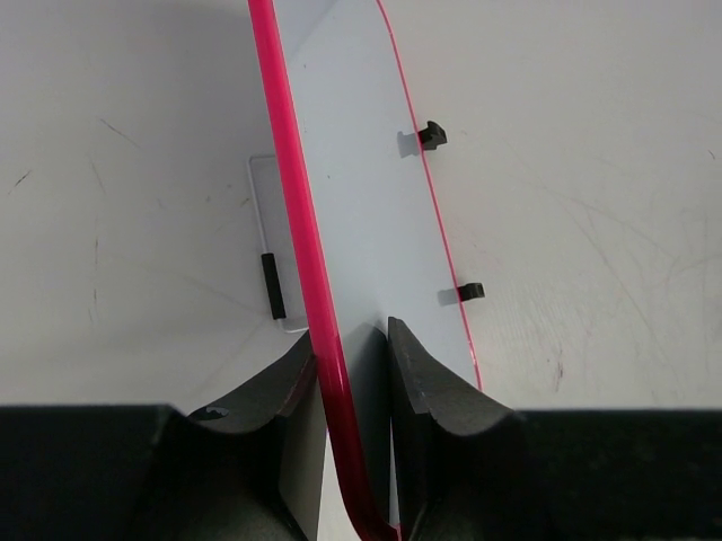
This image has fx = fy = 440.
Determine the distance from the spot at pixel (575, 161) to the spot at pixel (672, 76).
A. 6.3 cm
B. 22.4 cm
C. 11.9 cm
B
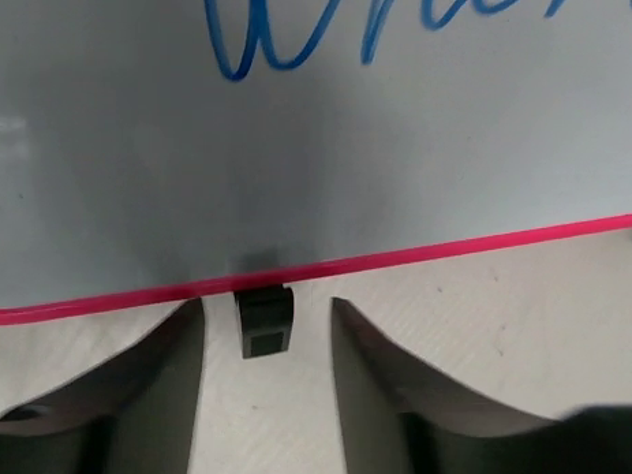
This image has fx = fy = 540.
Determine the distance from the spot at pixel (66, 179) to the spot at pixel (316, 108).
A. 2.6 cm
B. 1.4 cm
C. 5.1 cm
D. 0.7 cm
C
